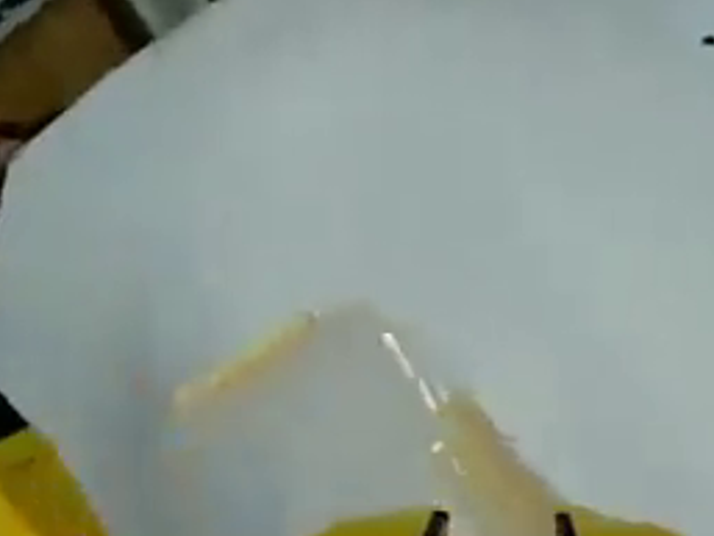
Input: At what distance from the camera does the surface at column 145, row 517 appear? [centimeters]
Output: Its depth is about 27.2 centimetres.
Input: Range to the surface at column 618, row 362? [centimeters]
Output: That's 21.7 centimetres.
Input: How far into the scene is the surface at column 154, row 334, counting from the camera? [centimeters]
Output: Close to 34.3 centimetres.
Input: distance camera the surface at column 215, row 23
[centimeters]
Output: It's roughly 59.9 centimetres from the lens.
